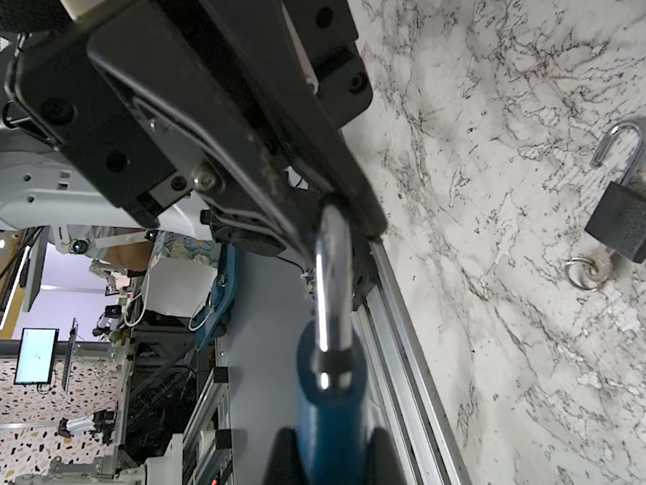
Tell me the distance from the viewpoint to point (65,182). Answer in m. About 0.391m.
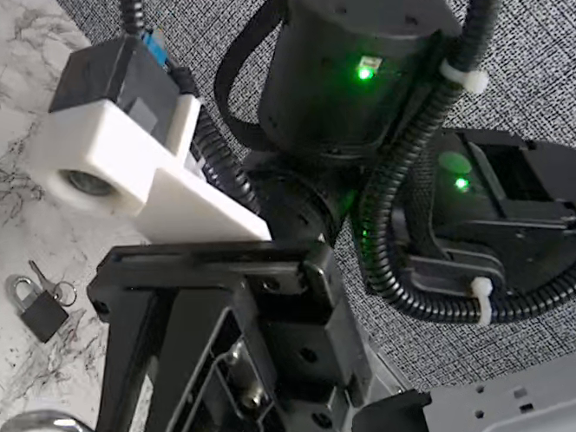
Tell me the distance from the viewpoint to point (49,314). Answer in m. About 0.427m.
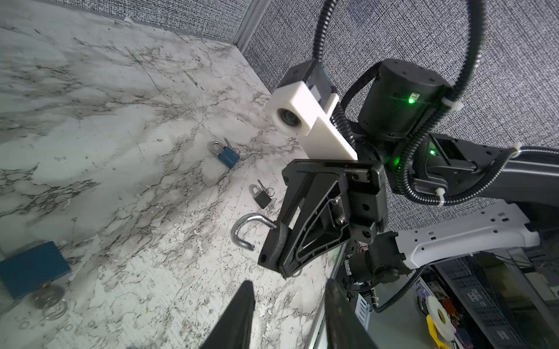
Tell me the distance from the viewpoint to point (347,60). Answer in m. About 0.619m.
